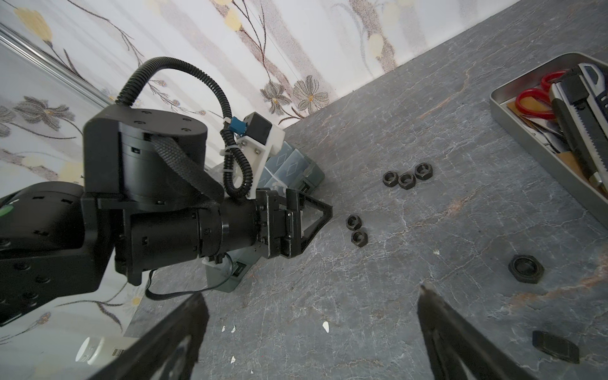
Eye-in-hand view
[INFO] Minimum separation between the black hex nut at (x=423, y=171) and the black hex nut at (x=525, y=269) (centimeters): 12
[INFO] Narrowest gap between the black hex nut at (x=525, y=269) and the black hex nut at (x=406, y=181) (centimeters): 13
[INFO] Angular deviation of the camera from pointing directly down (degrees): 52
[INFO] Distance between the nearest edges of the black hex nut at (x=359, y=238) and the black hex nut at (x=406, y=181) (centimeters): 8
